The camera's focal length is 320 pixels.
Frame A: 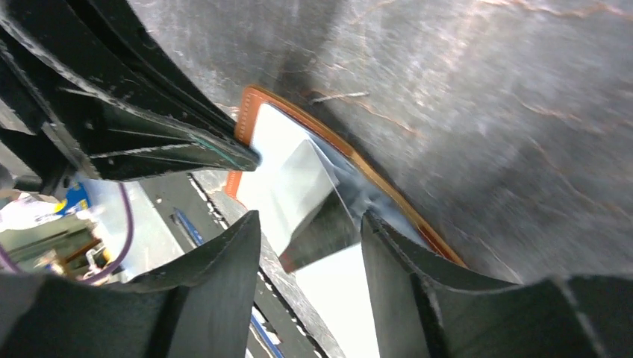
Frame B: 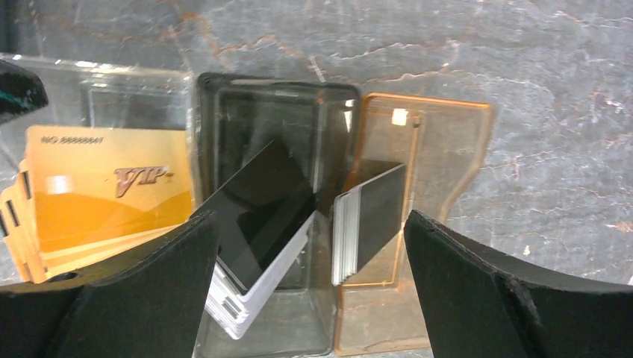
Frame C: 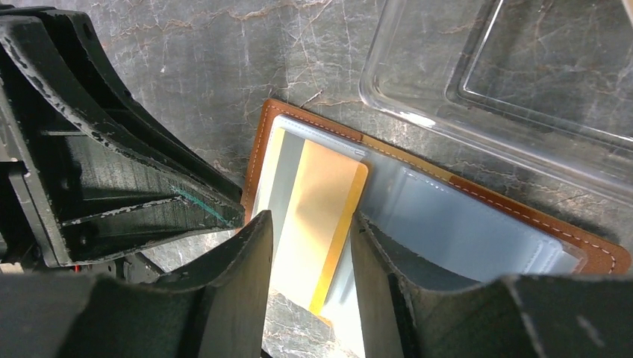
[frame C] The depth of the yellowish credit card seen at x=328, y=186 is 6.0 inches.
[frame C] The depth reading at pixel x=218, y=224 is 6.7 inches.
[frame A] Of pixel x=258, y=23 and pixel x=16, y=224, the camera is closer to pixel x=258, y=23.
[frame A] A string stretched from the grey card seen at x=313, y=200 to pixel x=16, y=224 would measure 27.9 inches.
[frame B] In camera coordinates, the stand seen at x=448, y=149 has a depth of 10.1 inches.
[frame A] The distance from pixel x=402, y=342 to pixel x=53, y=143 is 6.6 inches.
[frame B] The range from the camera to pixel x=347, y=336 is 11.0 inches.
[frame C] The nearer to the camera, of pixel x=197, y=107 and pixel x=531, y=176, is pixel x=531, y=176.
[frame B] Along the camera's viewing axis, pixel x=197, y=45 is 7.9 inches out.
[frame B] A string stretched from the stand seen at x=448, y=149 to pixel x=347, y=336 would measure 7.1 inches.
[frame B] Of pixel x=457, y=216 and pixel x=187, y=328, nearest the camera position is pixel x=187, y=328.
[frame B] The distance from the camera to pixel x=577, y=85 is 10.6 inches.
